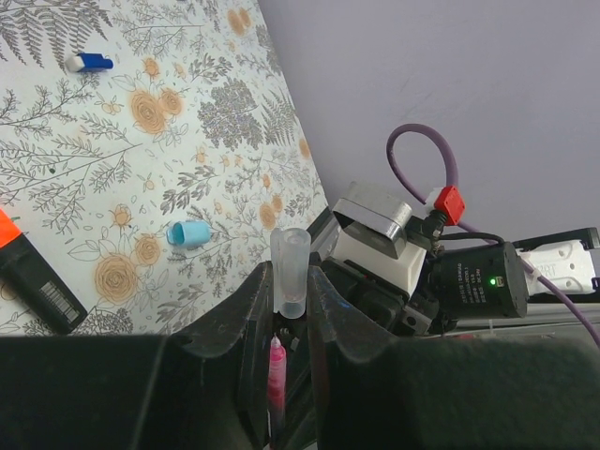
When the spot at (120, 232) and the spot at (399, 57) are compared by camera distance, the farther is the spot at (399, 57).
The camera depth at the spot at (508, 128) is 62.0 cm.
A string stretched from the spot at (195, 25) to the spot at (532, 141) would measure 56.2 cm.
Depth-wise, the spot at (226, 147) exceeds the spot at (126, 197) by 14.8 cm.
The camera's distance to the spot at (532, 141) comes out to 61.4 cm.
